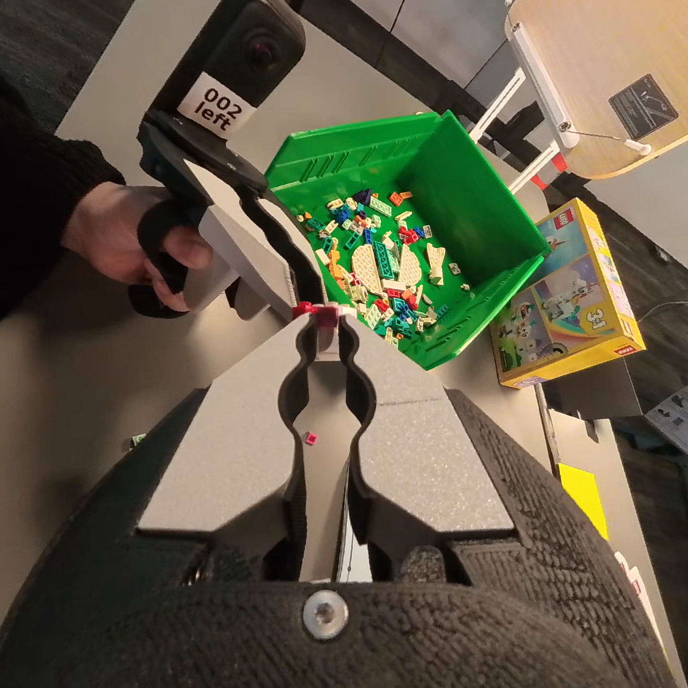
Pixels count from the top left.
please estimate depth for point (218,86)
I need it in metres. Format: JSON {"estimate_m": 0.218}
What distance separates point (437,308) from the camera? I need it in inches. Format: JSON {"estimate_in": 18.5}
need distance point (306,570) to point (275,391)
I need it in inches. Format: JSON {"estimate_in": 9.1}
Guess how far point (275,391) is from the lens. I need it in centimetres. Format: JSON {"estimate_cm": 9.5}
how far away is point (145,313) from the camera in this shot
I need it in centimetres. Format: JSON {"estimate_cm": 25.1}
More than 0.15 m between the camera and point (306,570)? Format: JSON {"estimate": true}
